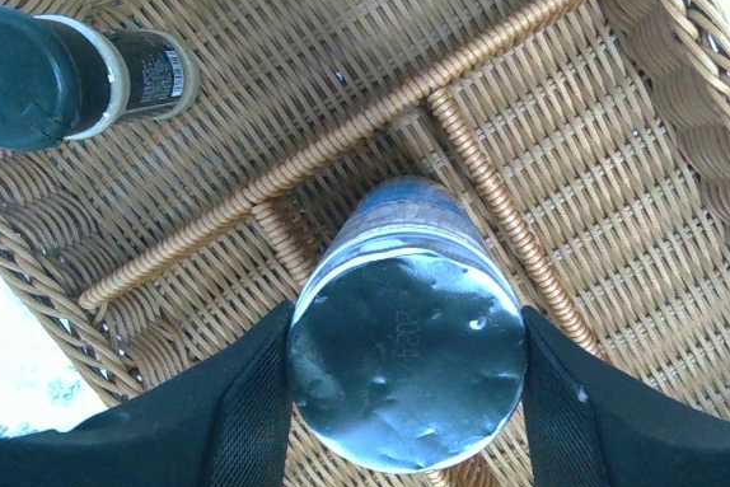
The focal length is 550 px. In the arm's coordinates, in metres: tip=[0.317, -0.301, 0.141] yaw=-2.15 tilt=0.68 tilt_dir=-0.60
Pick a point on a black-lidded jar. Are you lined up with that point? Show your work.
Black-lidded jar: at (41, 79)
Spot straight below the gripper: (411, 312)
Gap right in the picture: about -0.107 m
Gap up in the picture: about 0.063 m
Picture right, in the arm's axes = (cos(yaw), sin(yaw)) = (cos(-2.15), sin(-2.15)) = (-0.547, -0.837)
Picture up, in the arm's axes = (-sin(yaw), cos(yaw)) = (0.837, -0.547)
Move = gap right * picture right + gap up * picture up = -0.107 * (-0.547, -0.837) + 0.063 * (0.837, -0.547) = (0.111, 0.055) m
Goal = tip + move = (0.317, -0.301) + (0.111, 0.055) = (0.428, -0.246) m
Length of the move = sqrt(0.111^2 + 0.055^2) = 0.124 m
Lined up (within 0.02 m)? 0.124 >= 0.02, so no
